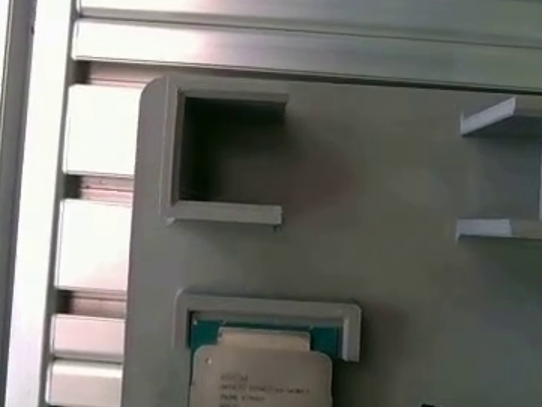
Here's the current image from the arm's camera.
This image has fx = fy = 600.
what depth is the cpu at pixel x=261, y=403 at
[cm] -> 18.2 centimeters.
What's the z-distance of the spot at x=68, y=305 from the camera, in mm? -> 205 millimeters.
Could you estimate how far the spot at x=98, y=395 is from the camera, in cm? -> 20.1 centimeters.
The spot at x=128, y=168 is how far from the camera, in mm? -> 203 millimeters.
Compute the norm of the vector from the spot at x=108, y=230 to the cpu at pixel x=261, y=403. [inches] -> 3.0 inches.
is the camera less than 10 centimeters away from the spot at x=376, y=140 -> No.
